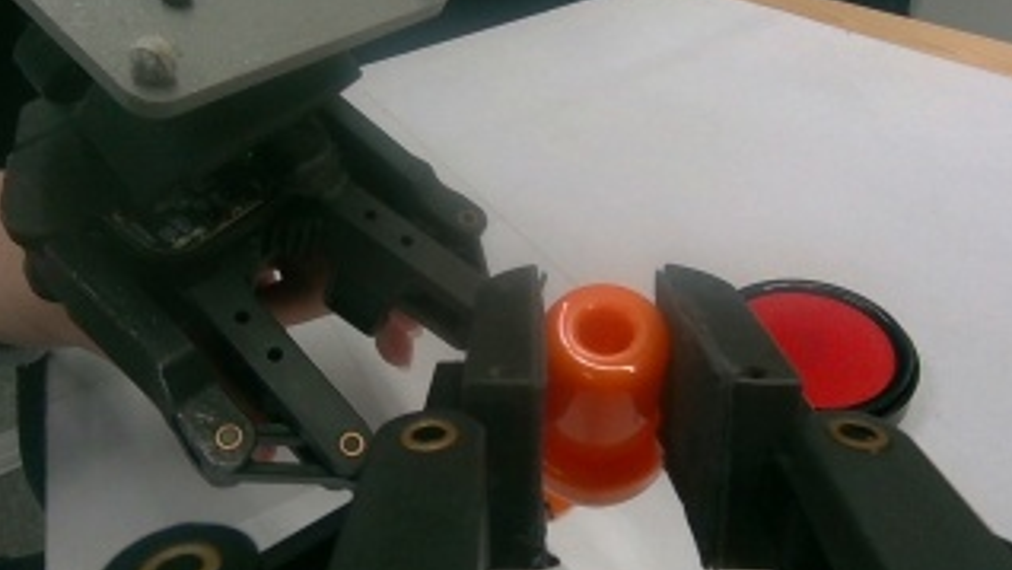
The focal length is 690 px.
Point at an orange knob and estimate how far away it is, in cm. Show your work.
Position in the image: (603, 326)
Opposite edges: (602, 505), (609, 285)
Apparent size = √((609 - 602)² + (505 - 285)²) = 220 px
Actual size ≈ 3.2 cm
Distance from the camera = focal length × actual size / apparent size = 690 × 3.2 / 220 = 10.0 cm
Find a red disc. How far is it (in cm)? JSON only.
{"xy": [835, 342], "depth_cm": 22.5}
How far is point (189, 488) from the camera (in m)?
0.223
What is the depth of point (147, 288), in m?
0.127
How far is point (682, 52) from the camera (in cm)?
46.4
